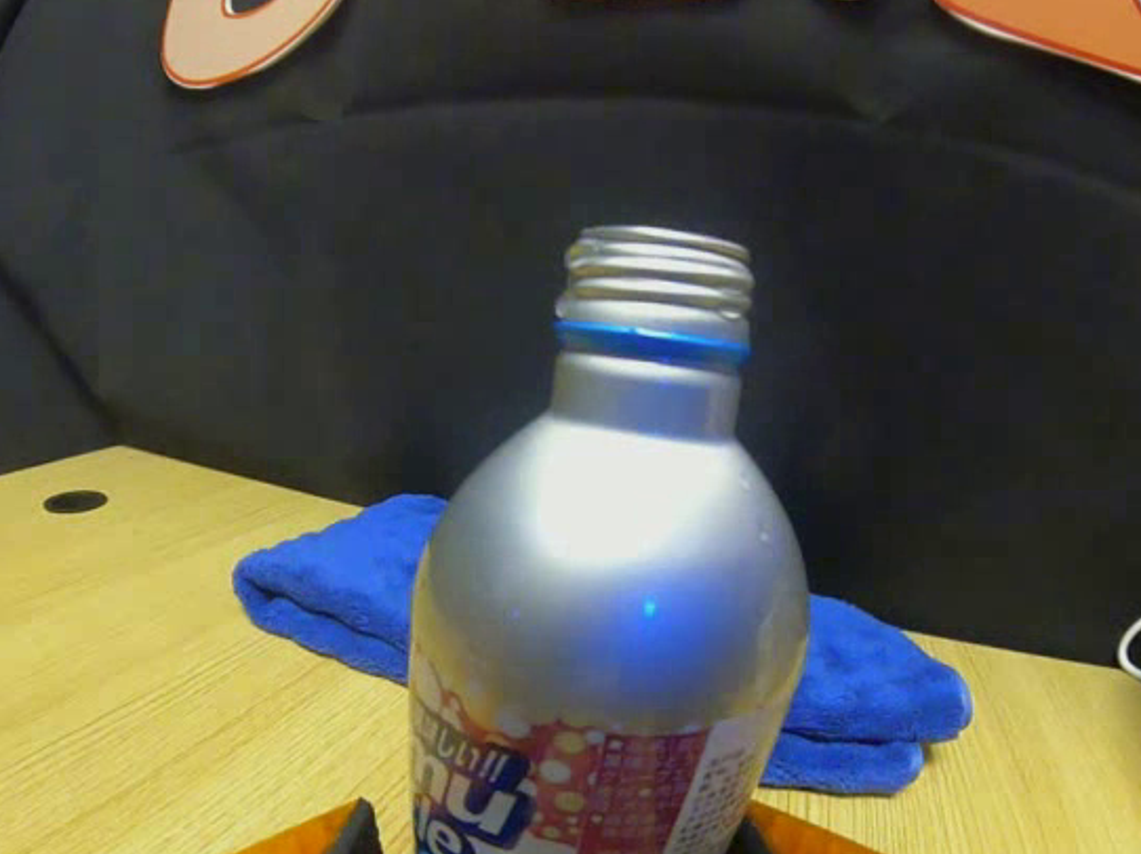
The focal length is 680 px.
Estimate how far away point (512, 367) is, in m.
0.396
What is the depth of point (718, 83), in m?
0.263
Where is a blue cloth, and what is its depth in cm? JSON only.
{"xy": [327, 587], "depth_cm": 30.8}
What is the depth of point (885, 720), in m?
0.251
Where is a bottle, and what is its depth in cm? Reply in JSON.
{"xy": [607, 651], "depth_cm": 7.9}
